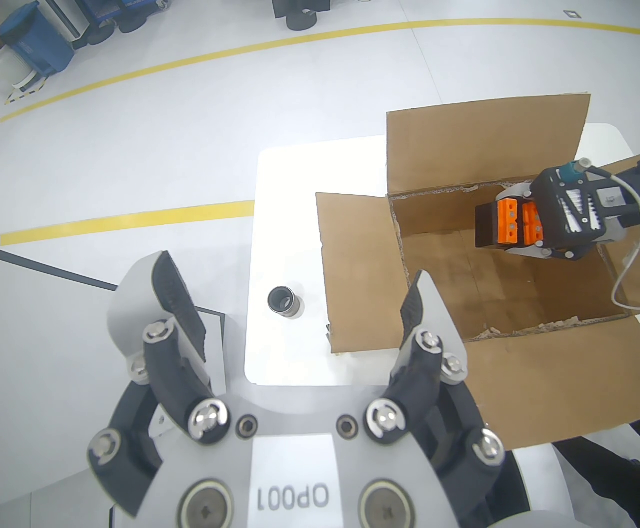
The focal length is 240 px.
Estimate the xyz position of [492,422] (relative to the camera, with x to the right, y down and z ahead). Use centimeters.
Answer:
(20.2, 17.3, 24.0)

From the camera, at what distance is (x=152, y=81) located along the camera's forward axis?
1.842 meters

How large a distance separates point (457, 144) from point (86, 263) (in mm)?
1773

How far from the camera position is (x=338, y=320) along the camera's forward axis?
29.6 cm

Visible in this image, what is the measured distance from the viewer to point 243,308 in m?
1.143

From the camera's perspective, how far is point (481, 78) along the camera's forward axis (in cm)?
144.6

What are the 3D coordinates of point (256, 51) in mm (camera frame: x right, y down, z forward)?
(-374, -1649, 1808)

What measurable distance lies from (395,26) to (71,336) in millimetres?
2597

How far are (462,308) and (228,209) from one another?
47.30 inches

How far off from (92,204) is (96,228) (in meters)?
0.200

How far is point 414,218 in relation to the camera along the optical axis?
45.1 cm

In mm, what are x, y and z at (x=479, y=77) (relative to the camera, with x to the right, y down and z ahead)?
(1151, -1195, 1455)

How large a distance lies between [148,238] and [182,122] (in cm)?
88.1

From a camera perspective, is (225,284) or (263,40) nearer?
(225,284)

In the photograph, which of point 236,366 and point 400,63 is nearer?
point 236,366

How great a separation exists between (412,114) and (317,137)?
4.096 ft

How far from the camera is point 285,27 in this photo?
187.4 cm

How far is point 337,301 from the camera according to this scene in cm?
30.5

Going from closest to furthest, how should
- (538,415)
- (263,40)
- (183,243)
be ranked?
(538,415), (183,243), (263,40)

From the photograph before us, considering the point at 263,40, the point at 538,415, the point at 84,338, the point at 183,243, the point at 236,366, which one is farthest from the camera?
the point at 263,40

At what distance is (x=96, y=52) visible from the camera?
2.207 metres

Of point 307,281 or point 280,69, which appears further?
point 280,69

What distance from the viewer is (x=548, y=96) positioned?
30.1 centimetres
